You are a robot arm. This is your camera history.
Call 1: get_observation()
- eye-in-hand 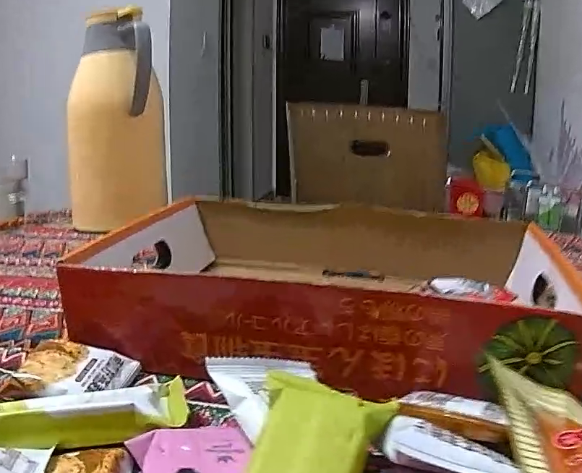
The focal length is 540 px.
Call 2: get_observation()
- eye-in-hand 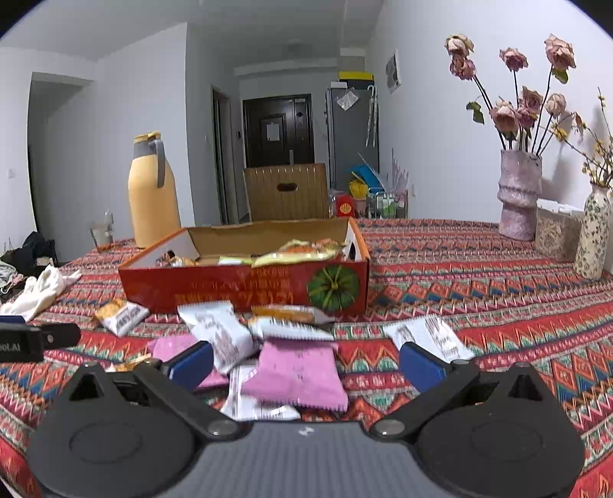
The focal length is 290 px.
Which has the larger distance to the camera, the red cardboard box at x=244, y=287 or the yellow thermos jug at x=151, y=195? It's the yellow thermos jug.
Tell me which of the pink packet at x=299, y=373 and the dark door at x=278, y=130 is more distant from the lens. The dark door sits farther back.
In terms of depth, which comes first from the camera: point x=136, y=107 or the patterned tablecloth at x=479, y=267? That would be the patterned tablecloth at x=479, y=267.
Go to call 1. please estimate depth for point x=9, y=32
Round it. Its depth is about 288 centimetres.
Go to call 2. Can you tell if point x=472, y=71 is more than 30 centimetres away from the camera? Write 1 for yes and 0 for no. 1
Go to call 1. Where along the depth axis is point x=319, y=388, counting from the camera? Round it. 20 centimetres.
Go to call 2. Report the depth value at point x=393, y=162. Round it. It's 233 centimetres away.
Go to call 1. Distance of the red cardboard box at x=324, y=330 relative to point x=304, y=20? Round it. It comes to 490 centimetres.
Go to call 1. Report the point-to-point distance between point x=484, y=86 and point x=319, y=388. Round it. The distance is about 307 centimetres.
